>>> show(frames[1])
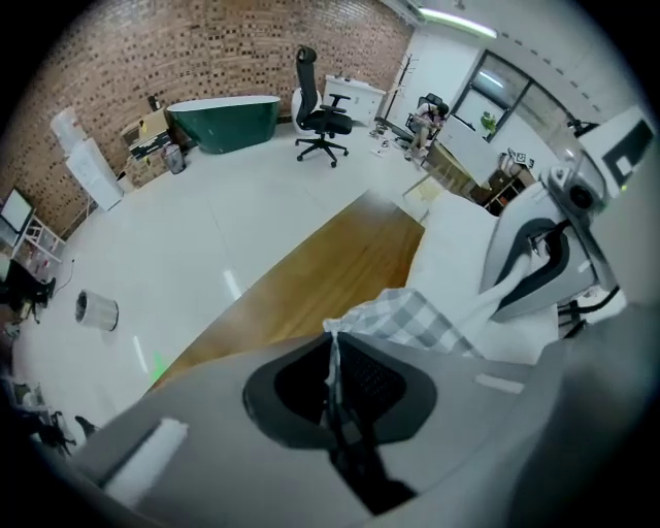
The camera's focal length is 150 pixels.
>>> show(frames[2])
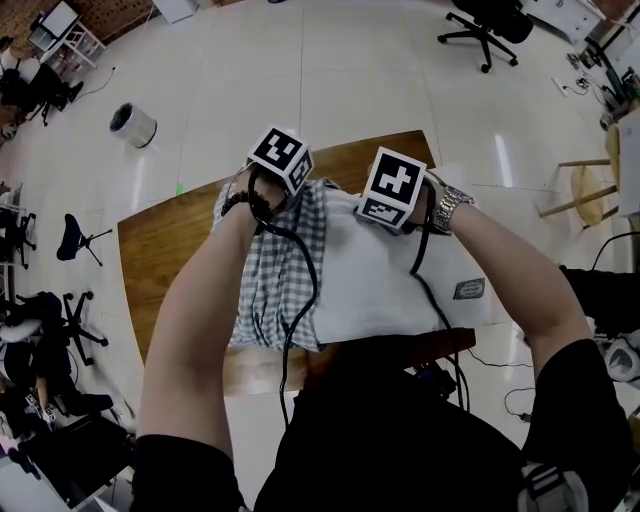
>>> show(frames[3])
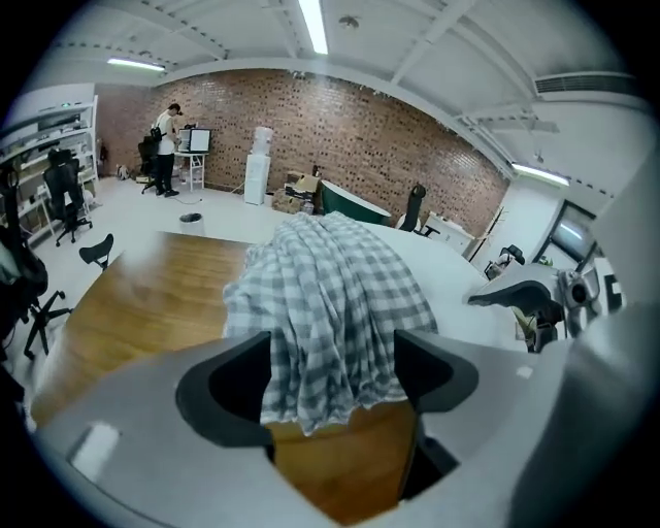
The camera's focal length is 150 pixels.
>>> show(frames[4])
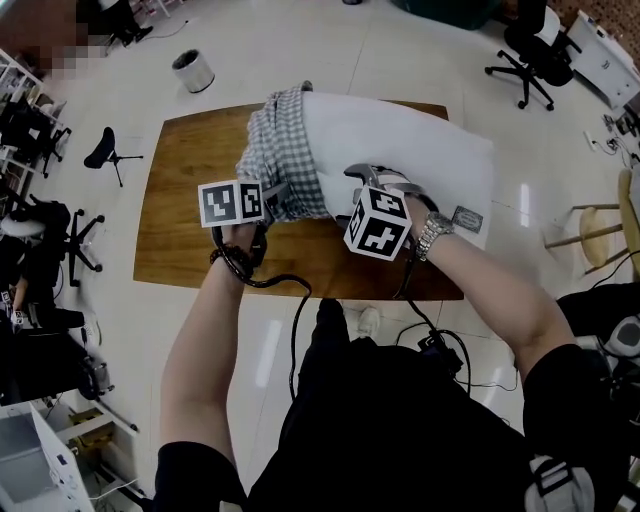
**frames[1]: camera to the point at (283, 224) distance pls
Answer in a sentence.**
The point at (283, 224) sits about 1.18 m away.

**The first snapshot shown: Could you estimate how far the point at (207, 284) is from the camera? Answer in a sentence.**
The camera is 0.85 m from the point at (207, 284).

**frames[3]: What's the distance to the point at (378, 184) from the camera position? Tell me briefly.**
2.82 m.

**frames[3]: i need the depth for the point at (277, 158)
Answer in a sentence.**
Its depth is about 2.51 m.

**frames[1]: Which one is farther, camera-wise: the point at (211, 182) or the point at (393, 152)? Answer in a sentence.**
The point at (393, 152) is the more distant one.

